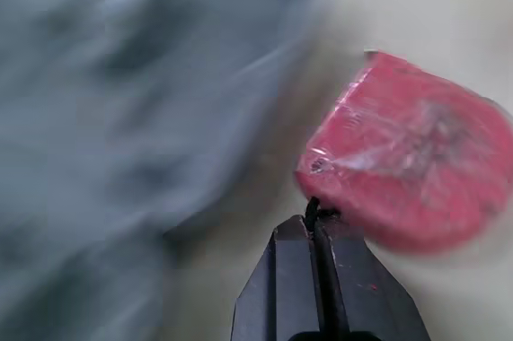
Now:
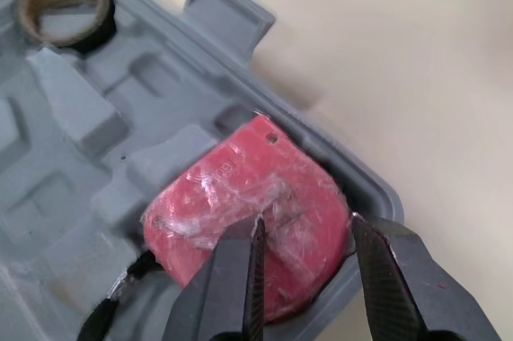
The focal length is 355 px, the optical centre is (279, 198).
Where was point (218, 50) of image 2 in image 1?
out of view
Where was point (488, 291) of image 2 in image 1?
[392, 6]
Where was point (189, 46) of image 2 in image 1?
out of view
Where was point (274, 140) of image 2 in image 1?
moved
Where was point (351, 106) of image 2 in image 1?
out of view
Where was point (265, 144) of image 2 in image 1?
moved
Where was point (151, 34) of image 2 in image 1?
out of view
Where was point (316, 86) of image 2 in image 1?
out of view
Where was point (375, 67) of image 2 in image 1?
out of view
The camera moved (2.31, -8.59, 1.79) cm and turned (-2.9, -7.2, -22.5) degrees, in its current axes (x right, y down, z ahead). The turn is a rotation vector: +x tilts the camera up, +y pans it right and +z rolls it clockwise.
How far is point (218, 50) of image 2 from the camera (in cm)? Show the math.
Same point in image 1: out of view, so can't triangulate
Depth by eye ≈ 13.2 cm
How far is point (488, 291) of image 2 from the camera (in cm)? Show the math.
Same point in image 1: (392, 6)
Lens distortion: small
With the camera's turn undone = (392, 6) rotated by (2.9, 7.2, 22.5) degrees = (523, 42)
Shift in y = 42 − 291 = -249 px
Pixels from centre = 42 − 198 = -156 px
Depth = (focal length × move down − pixels from centre × move ahead) / shift = (355 × (-8.59) − (-156) × 1.79) / (-249) = (-3049.45 − (-279.24)) / (-249) = -2770.21 / (-249) = 11.1 cm
